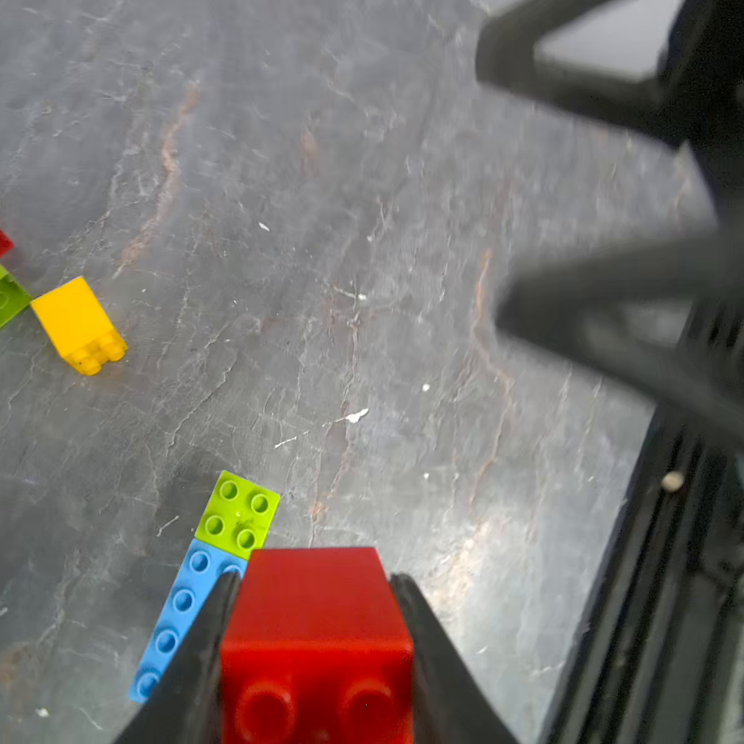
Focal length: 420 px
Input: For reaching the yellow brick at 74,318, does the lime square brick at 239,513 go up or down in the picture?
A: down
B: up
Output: B
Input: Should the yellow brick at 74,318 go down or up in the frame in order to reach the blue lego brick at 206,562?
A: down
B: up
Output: A
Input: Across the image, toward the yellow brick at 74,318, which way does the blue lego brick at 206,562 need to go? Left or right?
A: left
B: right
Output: A
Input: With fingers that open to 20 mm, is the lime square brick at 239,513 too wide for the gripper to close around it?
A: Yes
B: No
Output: A
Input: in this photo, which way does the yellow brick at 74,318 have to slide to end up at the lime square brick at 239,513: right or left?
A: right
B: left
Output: A
